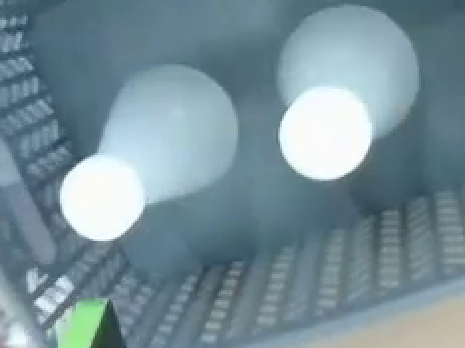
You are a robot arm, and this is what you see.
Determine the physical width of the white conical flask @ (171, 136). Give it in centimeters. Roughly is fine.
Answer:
6
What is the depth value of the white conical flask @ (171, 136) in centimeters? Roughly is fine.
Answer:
38
